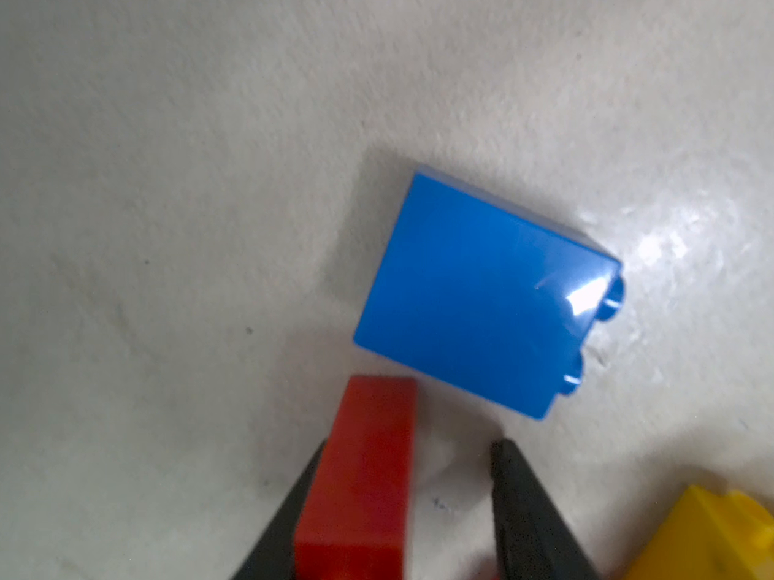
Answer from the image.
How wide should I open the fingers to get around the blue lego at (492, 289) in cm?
3.8 cm
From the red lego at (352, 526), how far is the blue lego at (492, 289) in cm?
3.8 cm
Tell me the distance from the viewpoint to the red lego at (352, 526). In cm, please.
5.4 cm
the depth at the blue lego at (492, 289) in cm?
7.2 cm
